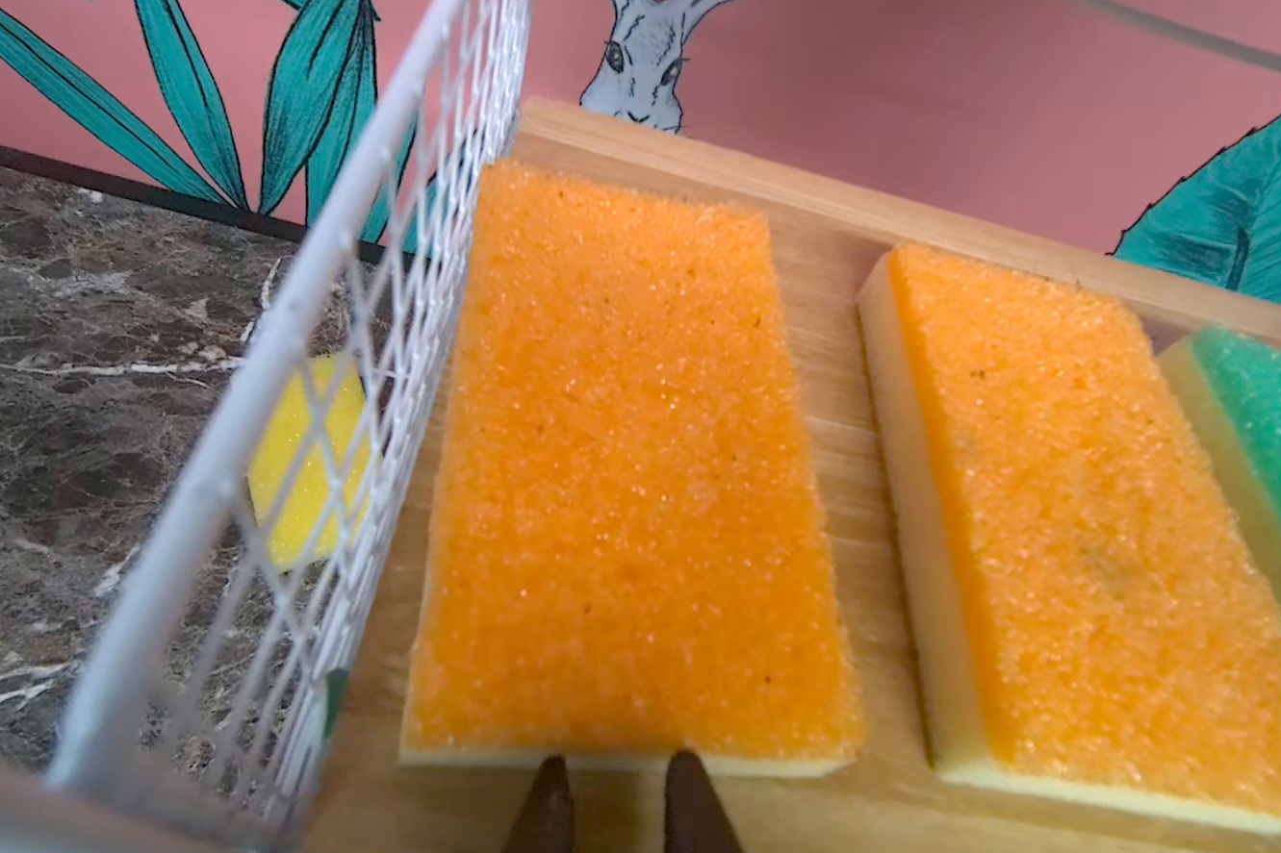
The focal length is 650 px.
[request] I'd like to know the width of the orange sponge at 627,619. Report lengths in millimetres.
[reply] I'd estimate 66 mm.
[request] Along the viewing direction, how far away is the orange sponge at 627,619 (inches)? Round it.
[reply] Roughly 4 in from the viewpoint.
